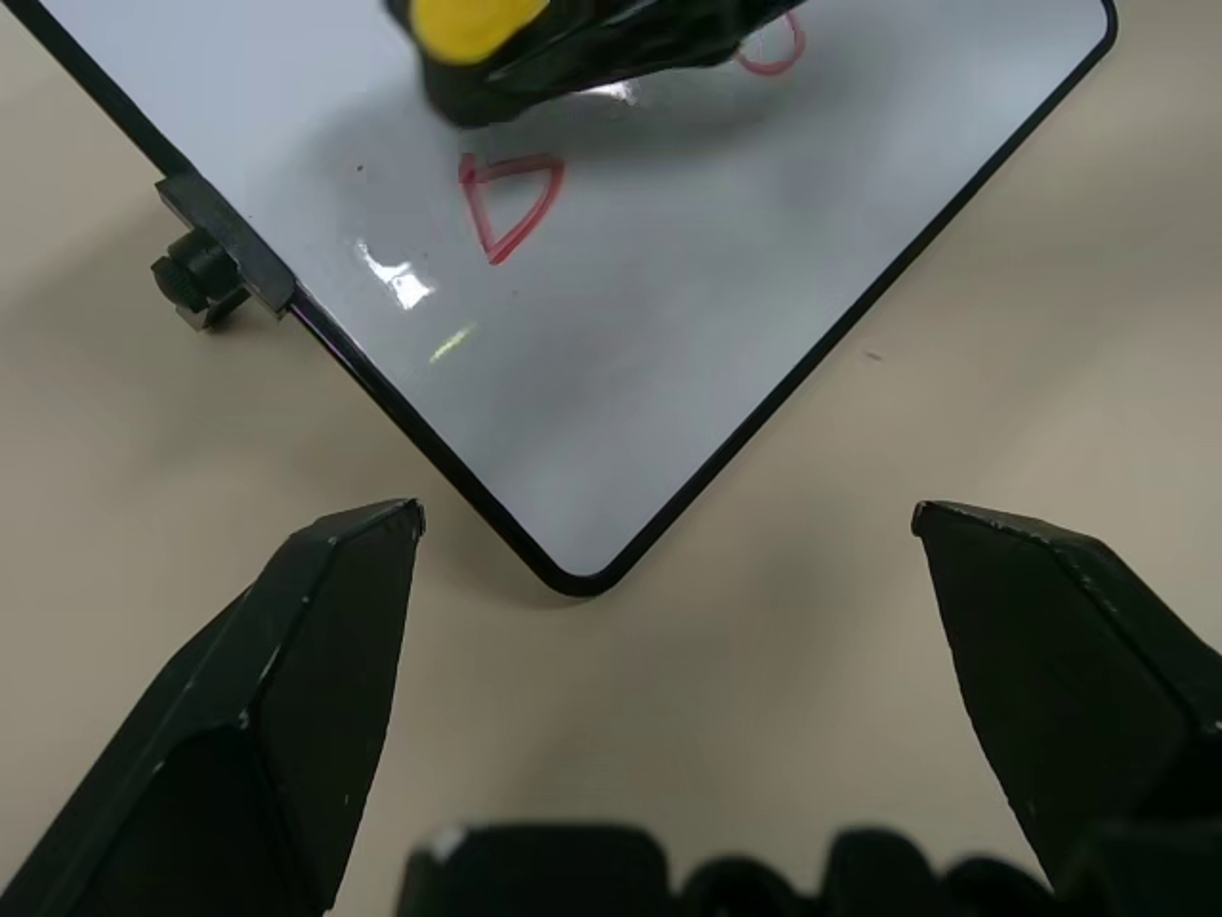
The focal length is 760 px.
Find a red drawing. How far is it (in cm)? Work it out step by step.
Position in the image: (472, 176)
Edge pixels: (509, 255), (511, 159)
Apparent size = sqrt((511 - 509)^2 + (255 - 159)^2) = 96 px
Real size ≈ 2.2 cm
Distance = focal length * real size / apparent size = 760 * 2.2 / 96 = 17.4 cm
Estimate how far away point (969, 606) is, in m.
0.092
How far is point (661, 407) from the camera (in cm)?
18.1
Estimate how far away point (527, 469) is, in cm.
16.7
